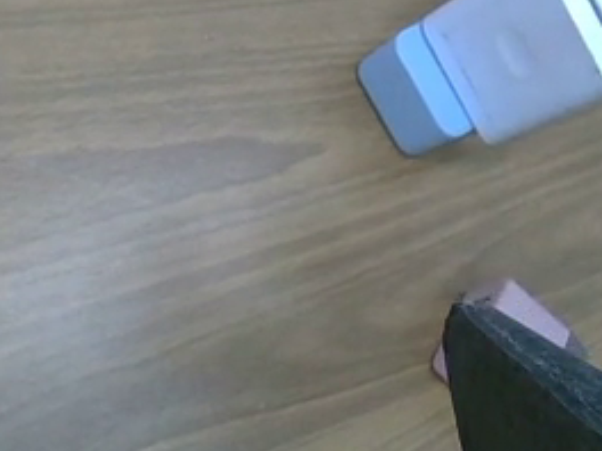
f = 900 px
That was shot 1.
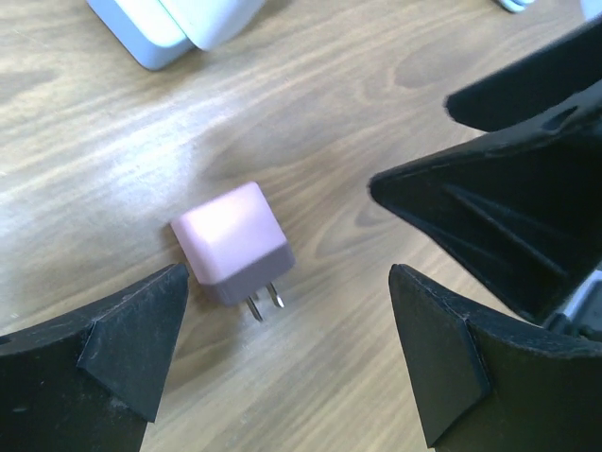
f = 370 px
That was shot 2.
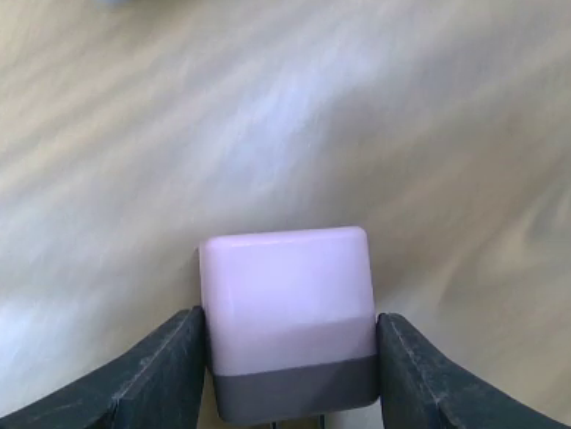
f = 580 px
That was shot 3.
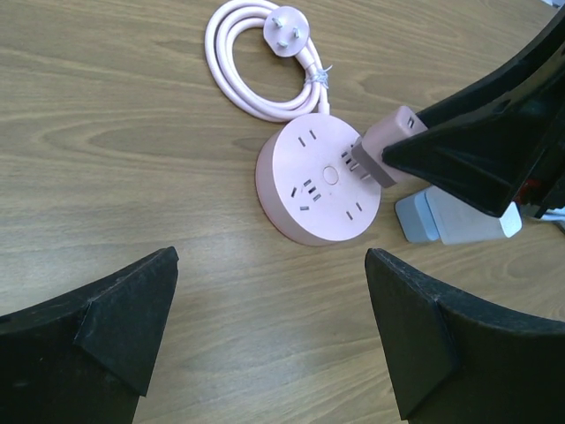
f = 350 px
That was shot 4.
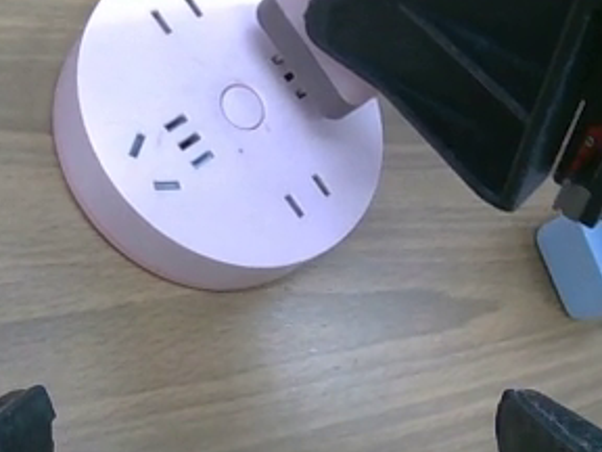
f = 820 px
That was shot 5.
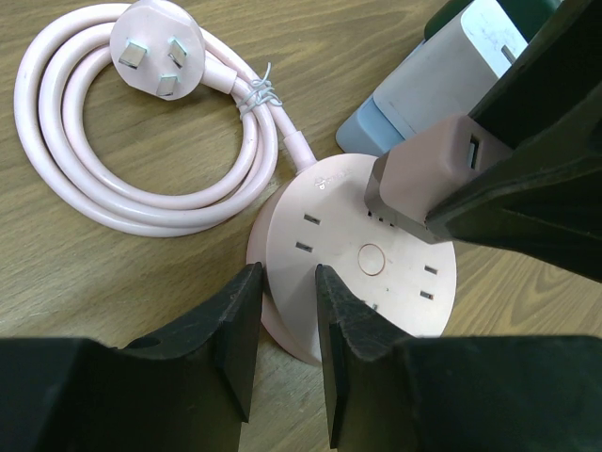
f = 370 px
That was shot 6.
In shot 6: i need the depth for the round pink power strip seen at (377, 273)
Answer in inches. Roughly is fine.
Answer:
Depth: 7 inches.
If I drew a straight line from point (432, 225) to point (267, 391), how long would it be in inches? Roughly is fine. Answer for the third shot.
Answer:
About 3 inches, straight-line.
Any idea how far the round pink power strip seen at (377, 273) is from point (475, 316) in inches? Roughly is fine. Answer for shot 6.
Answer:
4 inches or so.
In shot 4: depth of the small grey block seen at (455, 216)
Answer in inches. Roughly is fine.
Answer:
Roughly 12 inches.
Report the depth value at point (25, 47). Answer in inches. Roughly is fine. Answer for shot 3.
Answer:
Roughly 6 inches from the viewpoint.
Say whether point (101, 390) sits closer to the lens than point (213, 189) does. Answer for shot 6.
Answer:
Yes.
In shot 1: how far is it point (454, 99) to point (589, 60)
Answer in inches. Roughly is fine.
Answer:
Just about 2 inches.
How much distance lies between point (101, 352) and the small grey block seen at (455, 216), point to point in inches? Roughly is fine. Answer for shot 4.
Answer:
11 inches
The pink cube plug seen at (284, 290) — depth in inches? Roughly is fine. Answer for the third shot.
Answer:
Maybe 5 inches.
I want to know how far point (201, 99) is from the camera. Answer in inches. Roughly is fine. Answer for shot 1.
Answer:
About 12 inches from the camera.
